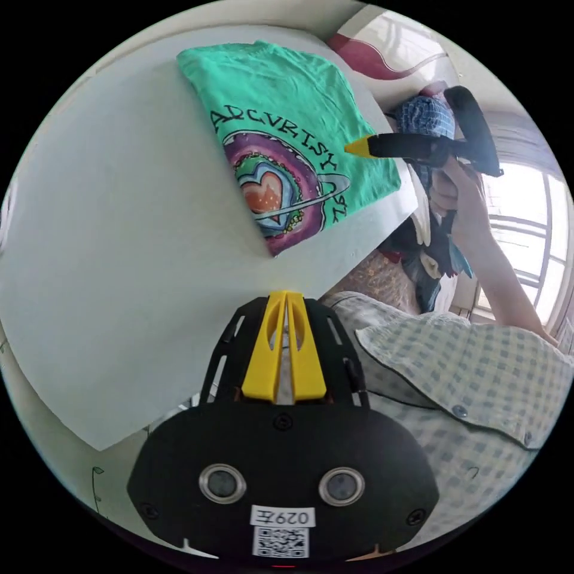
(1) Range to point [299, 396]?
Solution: 6.0cm.
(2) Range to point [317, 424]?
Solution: 4.5cm.
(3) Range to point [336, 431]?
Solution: 4.2cm.
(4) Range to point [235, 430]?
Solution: 4.2cm.
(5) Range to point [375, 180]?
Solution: 20.4cm.
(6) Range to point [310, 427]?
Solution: 4.4cm.
